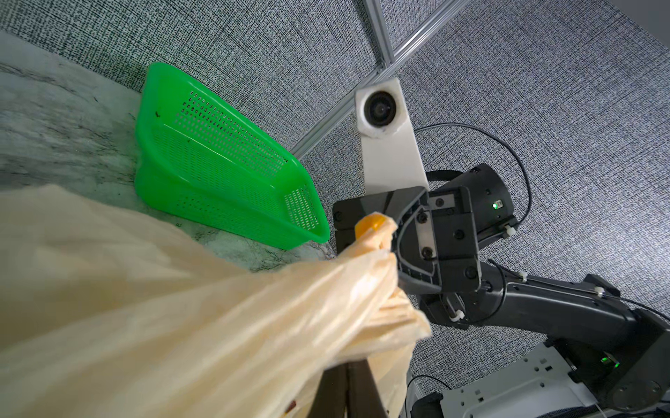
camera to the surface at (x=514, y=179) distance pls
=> Around 0.639 m.
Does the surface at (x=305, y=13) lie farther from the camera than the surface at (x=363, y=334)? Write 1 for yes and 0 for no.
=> 1
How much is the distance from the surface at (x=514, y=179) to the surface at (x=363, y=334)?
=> Around 0.732 m.
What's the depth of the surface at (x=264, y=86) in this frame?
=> Around 0.608 m.
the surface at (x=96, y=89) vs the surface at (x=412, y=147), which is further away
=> The surface at (x=96, y=89).
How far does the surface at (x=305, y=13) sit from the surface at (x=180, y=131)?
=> Around 0.362 m.
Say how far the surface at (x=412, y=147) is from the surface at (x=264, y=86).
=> Around 0.587 m.
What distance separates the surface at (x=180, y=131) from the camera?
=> Around 0.446 m.
